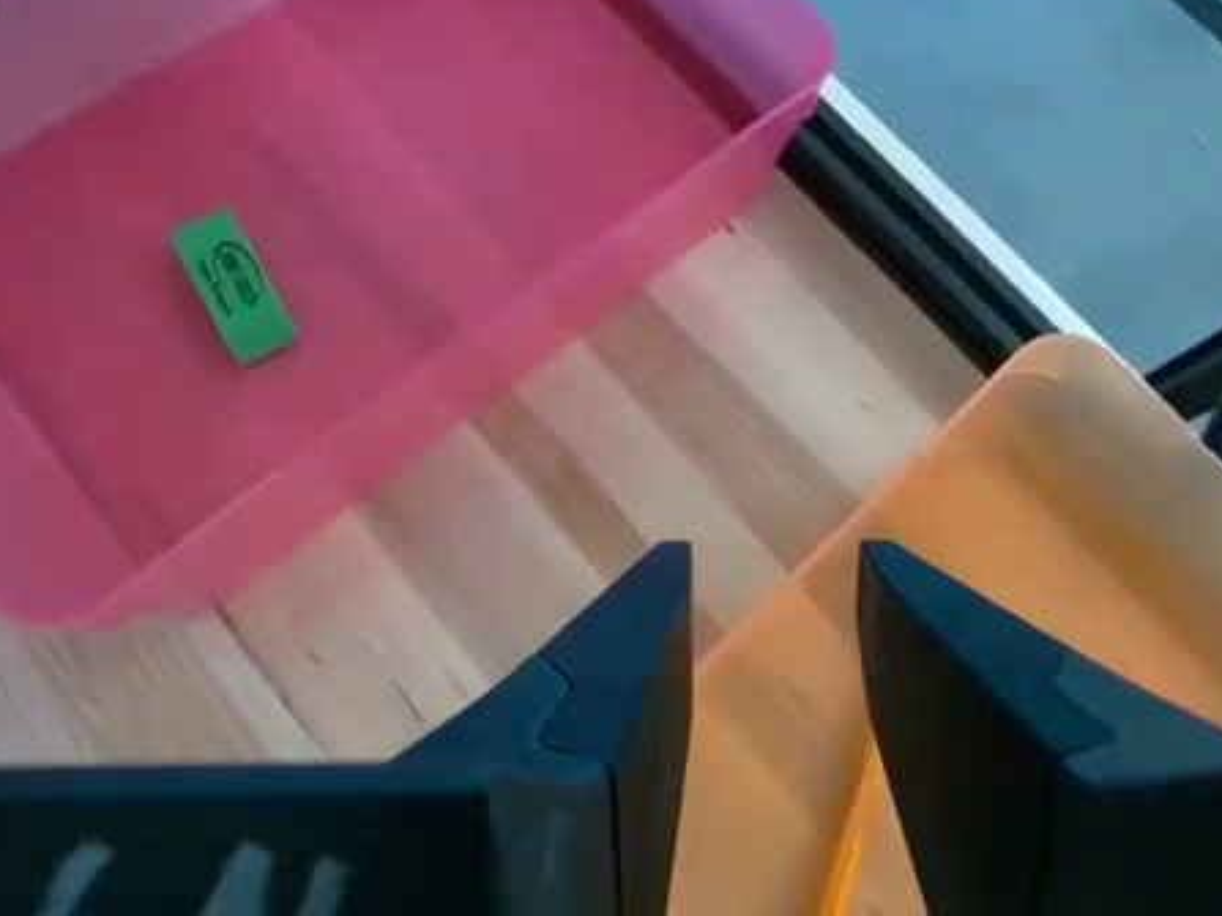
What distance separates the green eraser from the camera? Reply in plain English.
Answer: I'd estimate 27.3 centimeters.
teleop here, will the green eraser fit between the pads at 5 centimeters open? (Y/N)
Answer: Y
